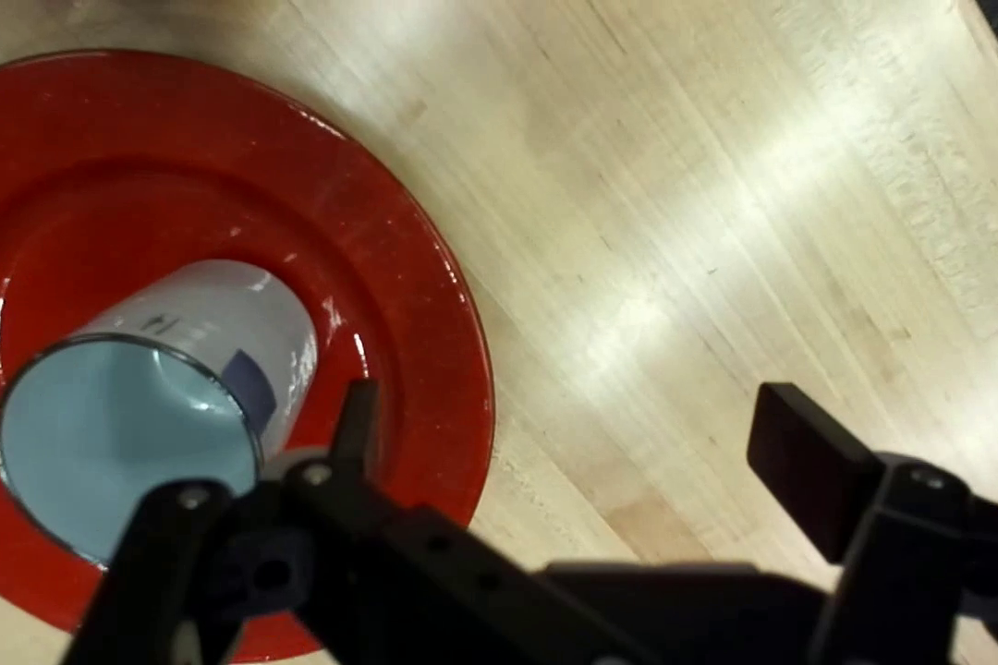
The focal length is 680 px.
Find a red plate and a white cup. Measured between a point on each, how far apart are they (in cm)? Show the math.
Red plate: pixel (103, 167), depth ≈ 24.5 cm
White cup: pixel (157, 400), depth ≈ 26.4 cm
Offset across the image ≈ 8.7 cm
Depth offset = 26.4 − 24.5 = 1.9 cm
Straight-line distance = √(offset across the image² + depth offset²) = √(8.7² + 1.9²) = 8.9 cm
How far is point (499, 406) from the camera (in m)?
0.282
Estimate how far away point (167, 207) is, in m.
0.255
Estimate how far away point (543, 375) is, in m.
0.276
